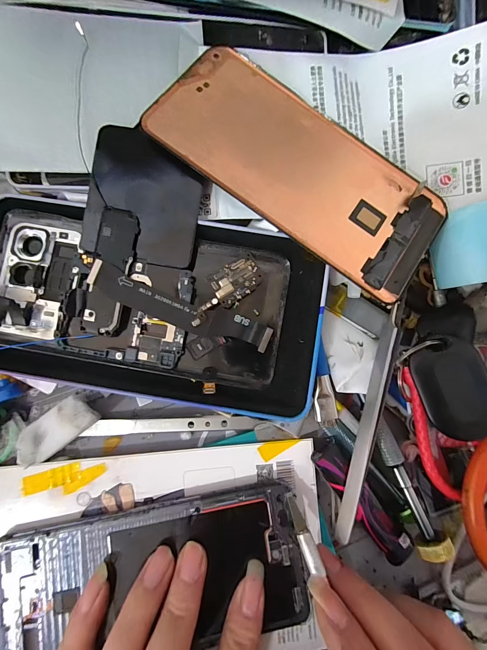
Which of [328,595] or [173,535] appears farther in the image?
[173,535]

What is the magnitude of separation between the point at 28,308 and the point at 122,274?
58 millimetres

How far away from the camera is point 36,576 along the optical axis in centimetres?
15.3

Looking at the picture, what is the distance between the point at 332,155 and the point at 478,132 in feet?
0.280

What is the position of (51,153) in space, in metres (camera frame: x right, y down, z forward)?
(-0.103, -0.092, 0.153)

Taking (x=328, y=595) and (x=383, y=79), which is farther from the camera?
(x=383, y=79)

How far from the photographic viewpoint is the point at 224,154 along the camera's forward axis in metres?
0.150

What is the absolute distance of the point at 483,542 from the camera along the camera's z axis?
156 mm

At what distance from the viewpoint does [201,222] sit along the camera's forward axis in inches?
6.05

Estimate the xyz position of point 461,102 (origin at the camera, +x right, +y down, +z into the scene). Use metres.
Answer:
(0.124, -0.126, 0.162)

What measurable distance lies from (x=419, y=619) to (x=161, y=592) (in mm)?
125

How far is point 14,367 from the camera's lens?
153 mm

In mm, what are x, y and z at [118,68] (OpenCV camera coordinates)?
(-68, -139, 155)

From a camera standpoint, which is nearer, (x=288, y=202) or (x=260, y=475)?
(x=288, y=202)

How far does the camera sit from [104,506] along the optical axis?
0.534 ft

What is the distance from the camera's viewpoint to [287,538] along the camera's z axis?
0.162m

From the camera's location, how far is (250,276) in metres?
0.155

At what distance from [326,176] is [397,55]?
91 mm

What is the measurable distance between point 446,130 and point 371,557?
0.261 m

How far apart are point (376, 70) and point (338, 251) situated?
11.8cm

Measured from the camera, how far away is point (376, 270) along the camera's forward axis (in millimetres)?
149
